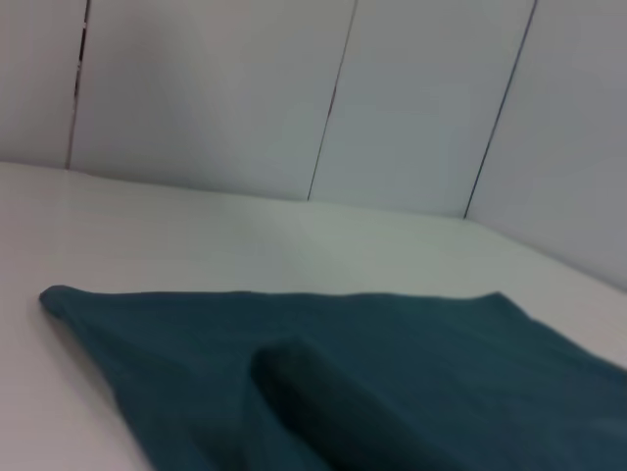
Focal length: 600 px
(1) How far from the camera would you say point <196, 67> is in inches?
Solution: 34.0 in
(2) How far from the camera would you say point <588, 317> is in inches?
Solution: 30.6 in
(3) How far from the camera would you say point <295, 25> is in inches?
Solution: 35.7 in
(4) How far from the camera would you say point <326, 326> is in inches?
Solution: 21.3 in
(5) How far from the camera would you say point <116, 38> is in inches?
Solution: 31.6 in
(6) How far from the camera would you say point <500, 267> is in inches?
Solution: 36.0 in
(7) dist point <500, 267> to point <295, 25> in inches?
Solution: 18.9 in
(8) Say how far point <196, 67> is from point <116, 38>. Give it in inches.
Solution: 4.5 in
